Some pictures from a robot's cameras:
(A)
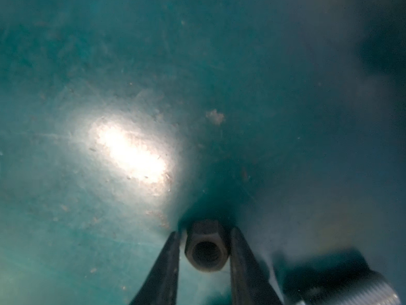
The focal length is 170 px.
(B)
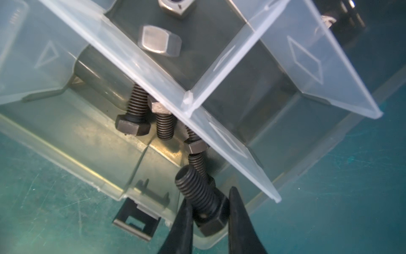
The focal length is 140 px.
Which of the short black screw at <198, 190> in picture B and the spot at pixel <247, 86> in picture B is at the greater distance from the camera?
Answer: spot at pixel <247, 86> in picture B
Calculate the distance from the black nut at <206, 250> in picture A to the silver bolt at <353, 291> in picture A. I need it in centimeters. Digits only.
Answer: 7.4
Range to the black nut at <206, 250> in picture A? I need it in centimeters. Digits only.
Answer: 9.0
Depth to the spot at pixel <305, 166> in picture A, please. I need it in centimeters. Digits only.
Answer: 8.7
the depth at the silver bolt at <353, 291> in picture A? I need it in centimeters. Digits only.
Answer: 9.0
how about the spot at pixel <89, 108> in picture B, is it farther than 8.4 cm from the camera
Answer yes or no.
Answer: Yes
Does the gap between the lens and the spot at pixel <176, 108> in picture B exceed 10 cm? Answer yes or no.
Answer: No
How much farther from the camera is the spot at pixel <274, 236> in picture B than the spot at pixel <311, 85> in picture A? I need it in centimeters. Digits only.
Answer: 9.9
